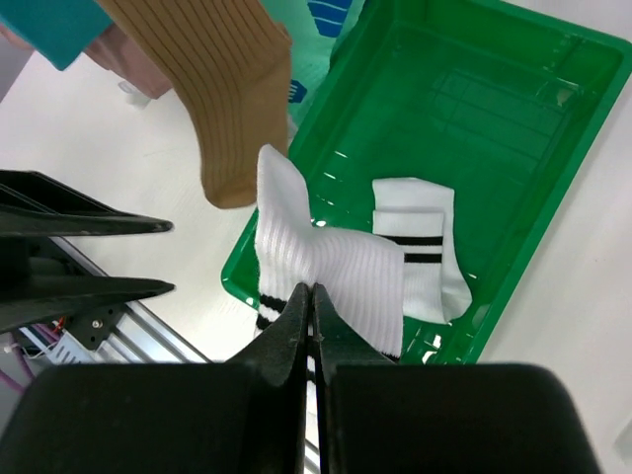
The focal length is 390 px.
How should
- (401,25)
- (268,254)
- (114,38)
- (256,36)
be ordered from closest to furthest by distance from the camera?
(268,254), (256,36), (114,38), (401,25)

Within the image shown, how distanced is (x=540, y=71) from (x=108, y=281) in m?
0.448

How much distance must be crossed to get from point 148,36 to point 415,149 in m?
0.309

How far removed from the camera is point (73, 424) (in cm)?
3.1

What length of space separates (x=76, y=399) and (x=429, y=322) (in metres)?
0.395

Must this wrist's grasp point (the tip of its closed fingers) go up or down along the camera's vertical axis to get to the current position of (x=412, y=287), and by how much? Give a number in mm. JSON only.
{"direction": "down", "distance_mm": 30}

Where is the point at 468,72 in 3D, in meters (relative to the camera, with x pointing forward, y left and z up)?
(0.419, -0.169, 0.181)

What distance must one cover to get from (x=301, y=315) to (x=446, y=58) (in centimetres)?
41.4

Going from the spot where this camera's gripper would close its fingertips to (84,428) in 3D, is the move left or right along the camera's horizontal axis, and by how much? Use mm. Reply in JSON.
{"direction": "left", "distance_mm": 16}

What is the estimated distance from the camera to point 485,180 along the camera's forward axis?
0.402 meters

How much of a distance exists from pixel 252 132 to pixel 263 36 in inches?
2.72

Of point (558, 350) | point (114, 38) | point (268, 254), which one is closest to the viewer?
point (268, 254)

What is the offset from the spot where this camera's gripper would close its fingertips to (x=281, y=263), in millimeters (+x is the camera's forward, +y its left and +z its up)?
(-3, 10, 11)

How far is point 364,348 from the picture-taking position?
8.5 centimetres

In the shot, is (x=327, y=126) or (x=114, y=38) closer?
(x=114, y=38)

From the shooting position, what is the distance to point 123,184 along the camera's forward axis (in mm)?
496

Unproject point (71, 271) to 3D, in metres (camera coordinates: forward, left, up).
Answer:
(0.475, 0.302, -0.041)

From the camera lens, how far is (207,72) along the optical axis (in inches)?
8.33

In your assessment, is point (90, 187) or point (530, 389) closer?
point (530, 389)

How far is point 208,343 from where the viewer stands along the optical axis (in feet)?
1.467

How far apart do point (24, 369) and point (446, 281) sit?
0.531m

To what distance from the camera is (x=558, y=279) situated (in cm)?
38.0

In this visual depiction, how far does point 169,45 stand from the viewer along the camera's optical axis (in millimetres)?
183

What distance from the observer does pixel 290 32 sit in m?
0.342

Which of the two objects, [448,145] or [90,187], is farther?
[90,187]

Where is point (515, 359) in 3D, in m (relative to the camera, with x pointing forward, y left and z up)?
(0.380, -0.200, -0.121)

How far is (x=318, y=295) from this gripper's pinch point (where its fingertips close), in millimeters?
23
